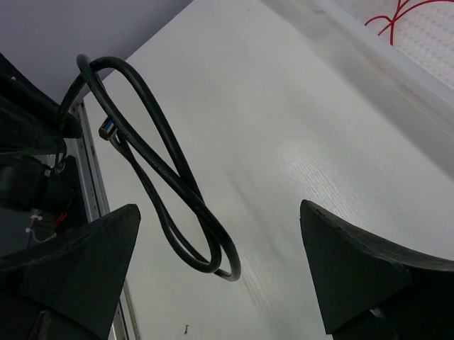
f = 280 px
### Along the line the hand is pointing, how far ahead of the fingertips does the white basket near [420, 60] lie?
24.2 cm

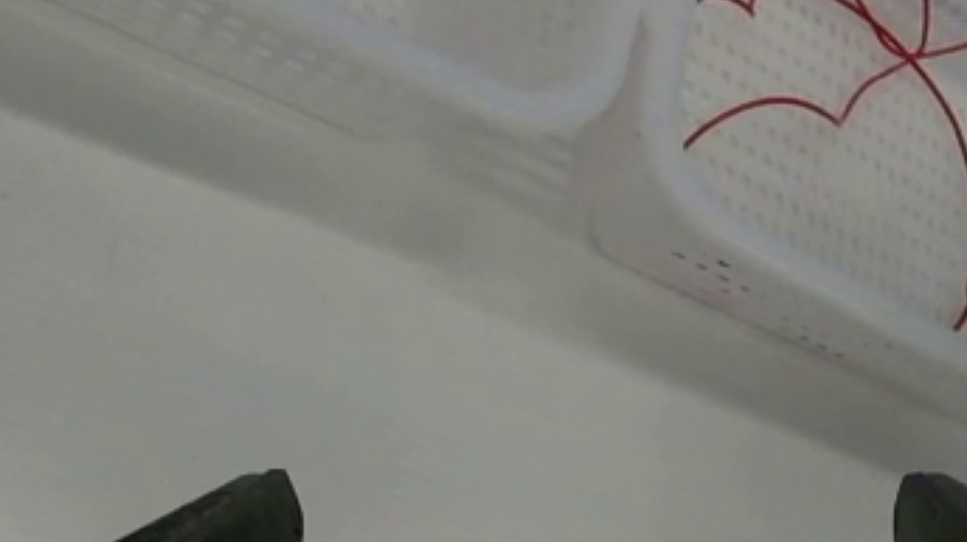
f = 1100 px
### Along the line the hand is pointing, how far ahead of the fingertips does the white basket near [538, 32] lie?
23.0 cm

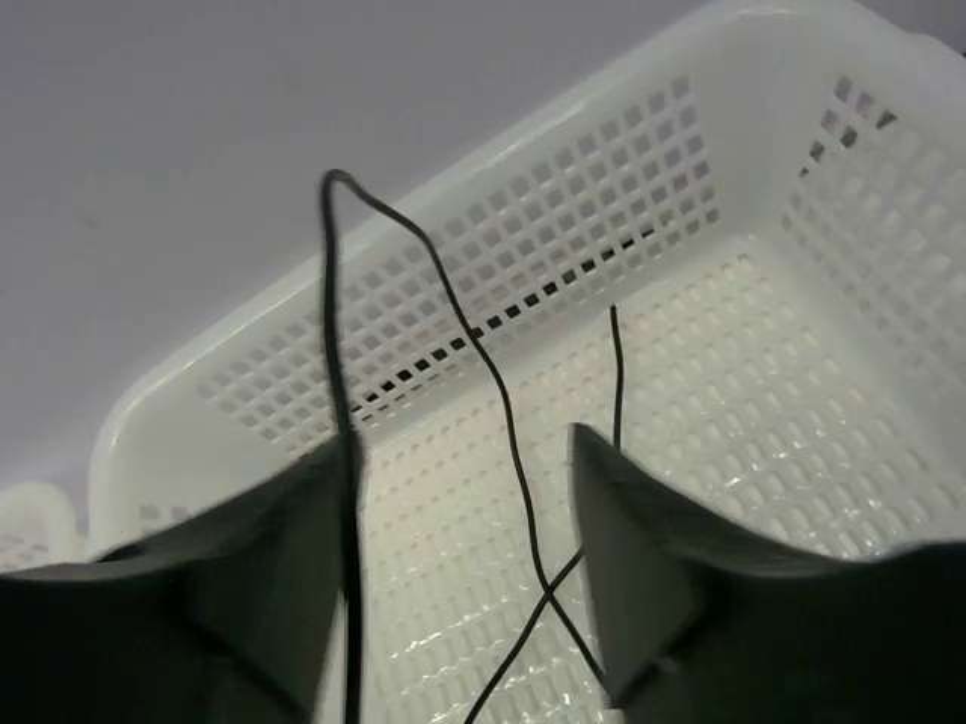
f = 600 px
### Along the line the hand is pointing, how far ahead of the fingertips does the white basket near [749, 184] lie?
15.2 cm

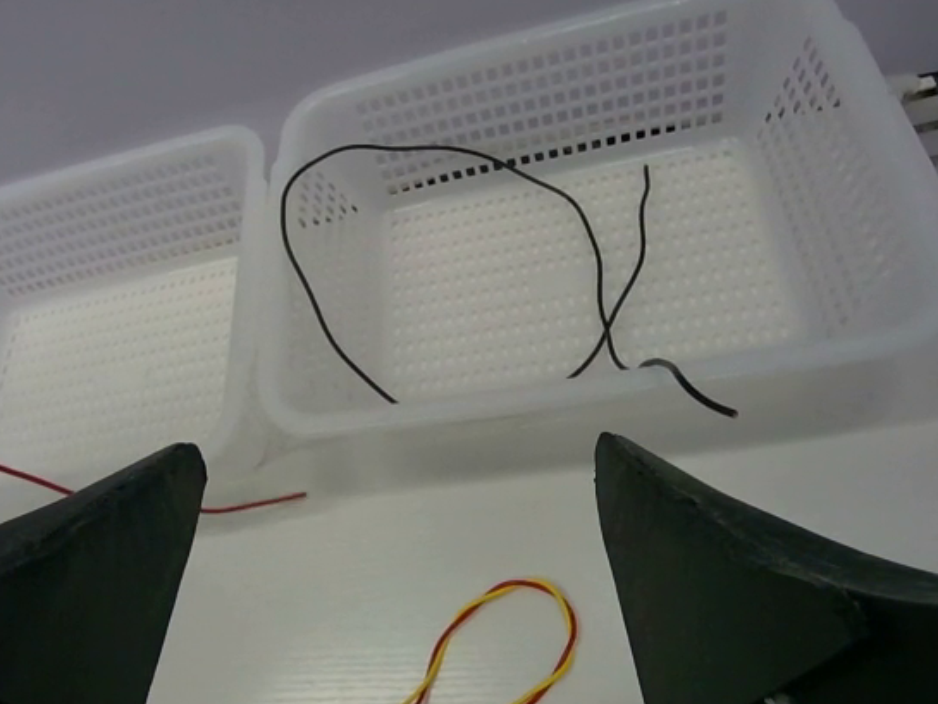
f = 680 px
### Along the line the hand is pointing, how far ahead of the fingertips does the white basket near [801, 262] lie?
22.9 cm

